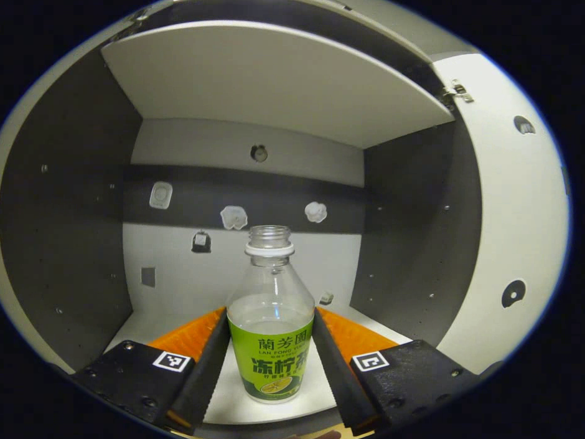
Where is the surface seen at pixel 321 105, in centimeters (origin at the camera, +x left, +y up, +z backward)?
(-5.0, 20.1, -26.2)

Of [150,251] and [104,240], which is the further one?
[150,251]

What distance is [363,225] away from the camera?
0.438 meters

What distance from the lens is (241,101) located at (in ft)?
0.828

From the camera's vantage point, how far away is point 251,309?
4.38 inches

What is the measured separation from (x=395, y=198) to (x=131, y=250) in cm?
49.2

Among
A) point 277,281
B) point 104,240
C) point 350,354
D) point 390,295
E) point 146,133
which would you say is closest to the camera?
point 350,354

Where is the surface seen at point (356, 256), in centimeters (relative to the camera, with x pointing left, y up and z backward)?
(-15.0, -9.7, -44.0)

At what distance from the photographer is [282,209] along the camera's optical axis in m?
0.360

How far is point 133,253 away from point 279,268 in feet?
0.945

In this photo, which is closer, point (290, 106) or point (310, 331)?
point (310, 331)

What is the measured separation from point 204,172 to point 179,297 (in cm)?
25.4

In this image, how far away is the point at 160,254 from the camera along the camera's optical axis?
0.274 m

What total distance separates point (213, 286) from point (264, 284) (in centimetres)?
24.2

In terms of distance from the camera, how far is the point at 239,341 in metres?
0.109

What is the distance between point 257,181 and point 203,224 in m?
0.126

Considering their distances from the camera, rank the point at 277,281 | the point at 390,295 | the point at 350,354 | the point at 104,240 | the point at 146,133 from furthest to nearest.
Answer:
the point at 390,295 > the point at 146,133 > the point at 104,240 > the point at 277,281 > the point at 350,354

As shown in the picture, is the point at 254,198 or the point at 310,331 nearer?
the point at 310,331

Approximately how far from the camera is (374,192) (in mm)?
410

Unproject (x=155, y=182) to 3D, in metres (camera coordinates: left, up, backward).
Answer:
(0.224, 0.072, -0.266)

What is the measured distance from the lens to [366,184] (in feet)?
1.420

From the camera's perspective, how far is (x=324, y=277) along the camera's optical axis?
1.332 feet

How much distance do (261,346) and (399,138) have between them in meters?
0.431
